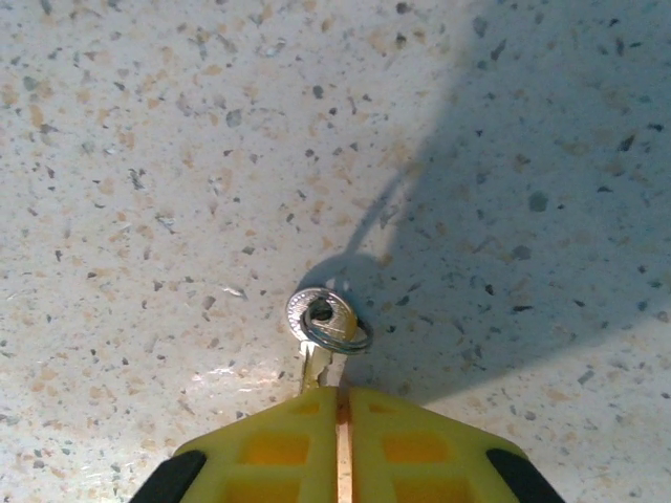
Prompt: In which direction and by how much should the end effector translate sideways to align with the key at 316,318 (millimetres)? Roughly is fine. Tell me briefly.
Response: Probably 6 millimetres left.

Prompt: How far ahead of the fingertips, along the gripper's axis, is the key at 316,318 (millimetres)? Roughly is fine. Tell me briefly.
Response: About 6 millimetres along the axis.

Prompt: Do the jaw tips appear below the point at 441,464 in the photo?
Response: No.

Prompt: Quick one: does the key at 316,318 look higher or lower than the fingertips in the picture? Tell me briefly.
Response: In the picture, the key at 316,318 appears higher than the fingertips.

